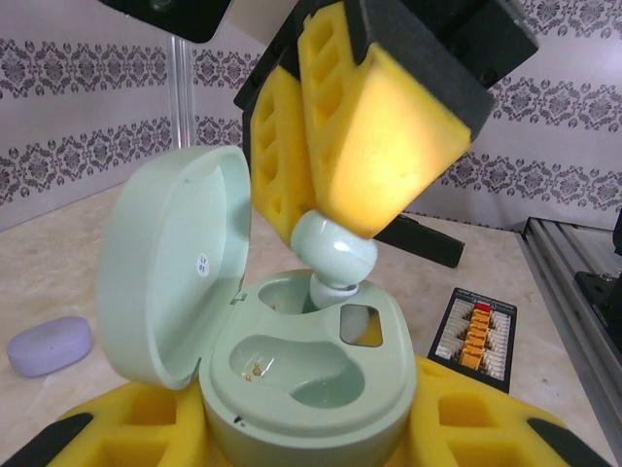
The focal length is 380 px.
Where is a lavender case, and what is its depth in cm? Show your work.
Location: (49, 345)
Edges: (42, 324), (60, 369)
Size in pixels = sqrt((60 - 42)^2 + (369 - 324)^2) = 48 px
Actual size ≈ 4.2 cm
Depth = focal length * actual size / size in pixels = 380 * 4.2 / 48 = 33.2 cm
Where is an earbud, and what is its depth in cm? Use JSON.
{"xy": [335, 255], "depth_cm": 8.6}
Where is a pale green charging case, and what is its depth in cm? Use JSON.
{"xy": [311, 389], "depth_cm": 7.4}
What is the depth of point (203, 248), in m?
0.091
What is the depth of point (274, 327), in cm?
8.2
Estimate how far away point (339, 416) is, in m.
0.061
